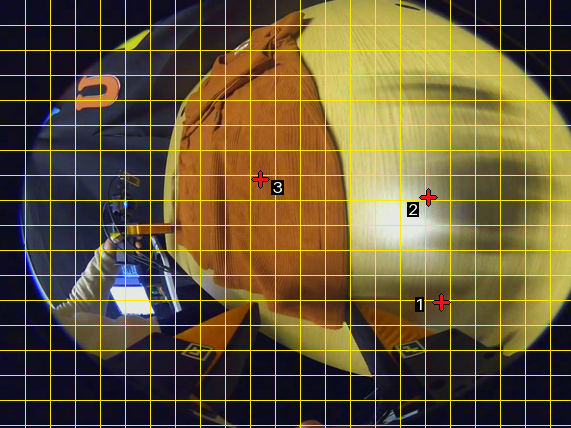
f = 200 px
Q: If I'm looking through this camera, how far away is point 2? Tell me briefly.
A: Close to 9.8 cm.
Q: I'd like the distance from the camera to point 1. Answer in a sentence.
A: I'd say 8.7 cm.
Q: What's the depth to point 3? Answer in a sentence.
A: I'd say 20.2 cm.
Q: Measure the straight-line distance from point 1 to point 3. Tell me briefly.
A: About 21.1 cm.
